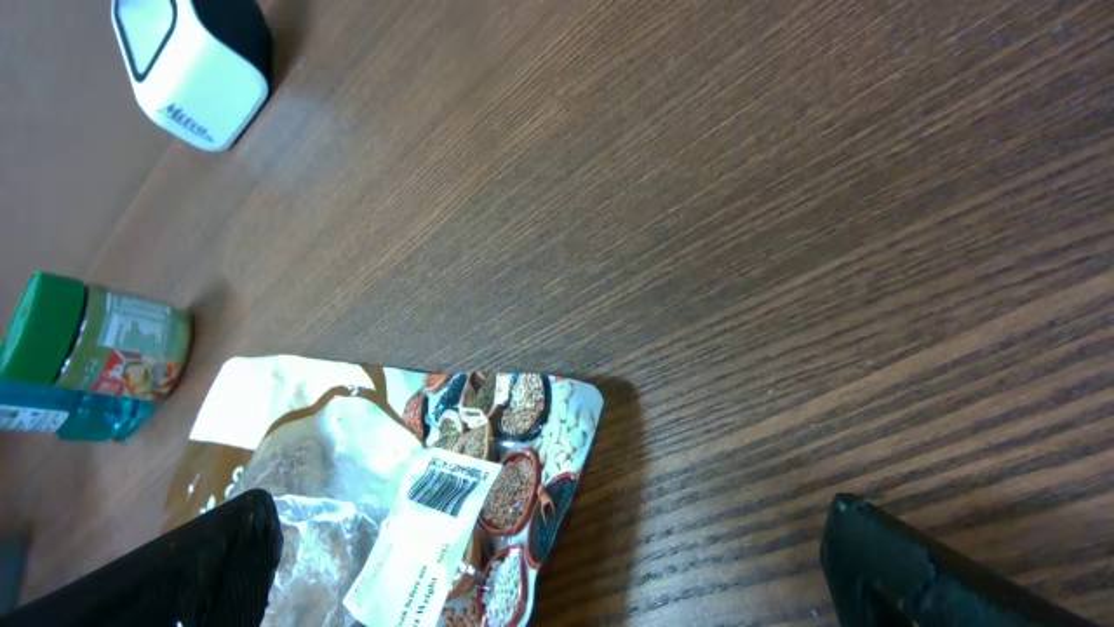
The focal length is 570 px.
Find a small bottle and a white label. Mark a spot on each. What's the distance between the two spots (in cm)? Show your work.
Small bottle: pixel (98, 340), depth ≈ 32.8 cm
White label: pixel (401, 589), depth ≈ 14.4 cm
Offset in the image plane ≈ 23.4 cm
Depth offset = 32.8 − 14.4 = 18.4 cm
Total distance = √(offset in the image plane² + depth offset²) = √(23.4² + 18.4²) = 29.8 cm
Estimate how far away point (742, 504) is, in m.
0.122
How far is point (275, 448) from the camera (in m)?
0.226
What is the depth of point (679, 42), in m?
0.169
